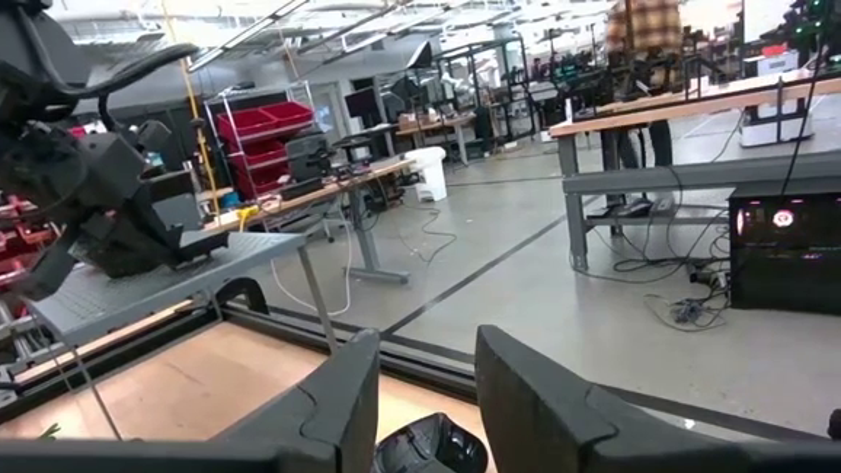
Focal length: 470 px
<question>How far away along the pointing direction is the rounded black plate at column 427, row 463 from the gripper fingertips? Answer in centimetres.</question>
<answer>Roughly 15.5cm ahead of the tips.</answer>
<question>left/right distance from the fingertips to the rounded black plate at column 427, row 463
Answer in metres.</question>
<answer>About 0.023m to the right.</answer>
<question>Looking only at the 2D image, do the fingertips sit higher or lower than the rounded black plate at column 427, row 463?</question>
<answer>In the 2D image, the fingertips appear higher than the rounded black plate at column 427, row 463.</answer>
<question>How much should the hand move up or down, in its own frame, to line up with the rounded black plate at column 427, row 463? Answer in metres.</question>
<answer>Move 0.183m down.</answer>
